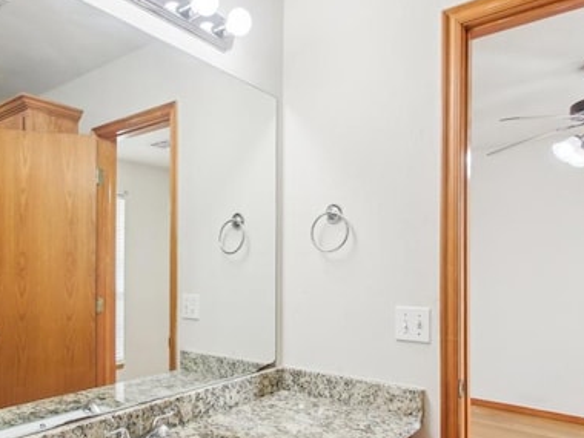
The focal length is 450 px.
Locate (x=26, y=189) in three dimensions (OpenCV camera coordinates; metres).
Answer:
(-0.65, -0.07, 1.07)

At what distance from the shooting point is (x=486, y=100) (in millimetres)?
3317

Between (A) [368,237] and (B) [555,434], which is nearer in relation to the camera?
(A) [368,237]

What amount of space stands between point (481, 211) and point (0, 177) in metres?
4.38

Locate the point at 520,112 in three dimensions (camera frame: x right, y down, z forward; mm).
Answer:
(1692, -774, 3620)

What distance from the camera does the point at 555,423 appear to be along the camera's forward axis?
3.87m

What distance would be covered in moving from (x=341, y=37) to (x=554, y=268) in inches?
133

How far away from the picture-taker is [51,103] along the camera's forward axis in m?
1.12

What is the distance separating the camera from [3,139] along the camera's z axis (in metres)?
1.03

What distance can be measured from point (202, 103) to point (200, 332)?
81 cm

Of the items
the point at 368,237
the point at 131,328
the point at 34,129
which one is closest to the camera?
the point at 34,129

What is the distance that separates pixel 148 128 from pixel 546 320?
4.00m

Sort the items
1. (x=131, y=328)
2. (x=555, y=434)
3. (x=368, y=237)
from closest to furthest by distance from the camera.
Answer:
(x=131, y=328) → (x=368, y=237) → (x=555, y=434)

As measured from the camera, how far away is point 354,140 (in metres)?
1.68

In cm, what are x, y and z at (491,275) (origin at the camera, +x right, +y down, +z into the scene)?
(189, 56, 447)

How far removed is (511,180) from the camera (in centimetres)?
445

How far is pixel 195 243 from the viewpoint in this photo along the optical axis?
162 centimetres

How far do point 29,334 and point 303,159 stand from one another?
1.14 m

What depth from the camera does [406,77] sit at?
1.60 m

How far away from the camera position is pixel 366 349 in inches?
62.2

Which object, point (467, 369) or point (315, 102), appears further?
point (315, 102)

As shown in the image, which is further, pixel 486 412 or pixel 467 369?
pixel 486 412

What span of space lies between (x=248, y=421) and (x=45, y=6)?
1.27 meters
